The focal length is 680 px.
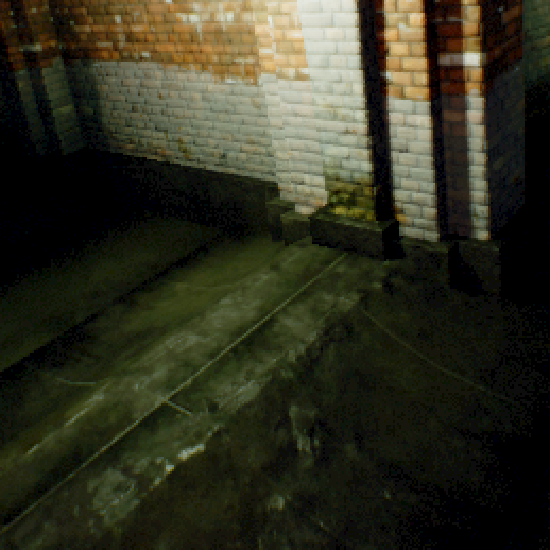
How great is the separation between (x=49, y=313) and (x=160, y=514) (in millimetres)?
2963

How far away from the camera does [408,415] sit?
12.8ft

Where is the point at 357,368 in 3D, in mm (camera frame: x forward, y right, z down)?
(4076, 475, 505)

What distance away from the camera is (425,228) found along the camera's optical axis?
4682 mm

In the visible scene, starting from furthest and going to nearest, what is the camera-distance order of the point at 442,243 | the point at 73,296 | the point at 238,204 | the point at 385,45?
the point at 238,204, the point at 73,296, the point at 442,243, the point at 385,45

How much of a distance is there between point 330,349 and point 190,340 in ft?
2.83

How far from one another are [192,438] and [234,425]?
223mm

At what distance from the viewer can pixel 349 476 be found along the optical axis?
141 inches

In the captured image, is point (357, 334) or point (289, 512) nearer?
point (289, 512)

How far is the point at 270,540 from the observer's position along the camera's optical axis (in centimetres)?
331

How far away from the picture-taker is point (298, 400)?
3.83 meters

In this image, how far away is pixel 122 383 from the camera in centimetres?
403

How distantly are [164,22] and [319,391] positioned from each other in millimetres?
3813

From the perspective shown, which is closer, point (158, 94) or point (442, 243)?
point (442, 243)

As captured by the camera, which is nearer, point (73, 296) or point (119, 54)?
point (73, 296)

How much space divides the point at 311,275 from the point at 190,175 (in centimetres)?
238

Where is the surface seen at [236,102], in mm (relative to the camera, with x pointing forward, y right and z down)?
(5872, -344, -1547)

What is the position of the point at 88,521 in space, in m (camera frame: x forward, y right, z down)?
(3.22, -0.82, 1.05)

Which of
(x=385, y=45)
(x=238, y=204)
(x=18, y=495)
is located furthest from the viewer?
(x=238, y=204)

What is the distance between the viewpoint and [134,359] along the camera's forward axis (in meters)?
4.30

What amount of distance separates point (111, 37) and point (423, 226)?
3.85 meters

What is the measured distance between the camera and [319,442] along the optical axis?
370 cm

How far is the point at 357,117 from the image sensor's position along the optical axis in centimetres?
444
